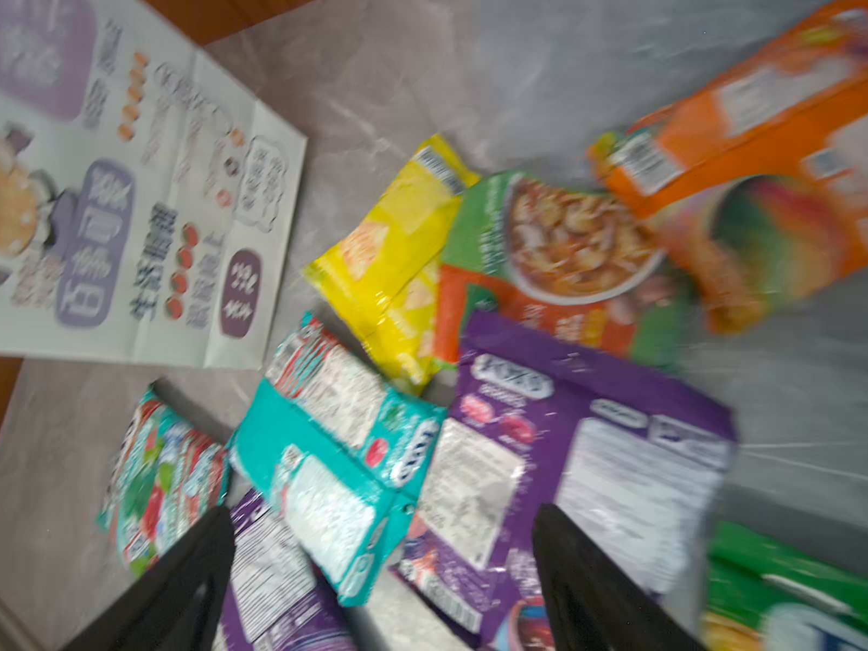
Distance from the claw tips to the purple plastic packet near column 569, row 428 is estimated at 13.3 centimeters.
Before approaching the green packet near column 786, row 602, the arm must first move 17.3 centimeters to the right and 8.4 centimeters down.
The gripper's remaining advance to be level with the green packet near column 786, row 602 is 2.4 centimeters.
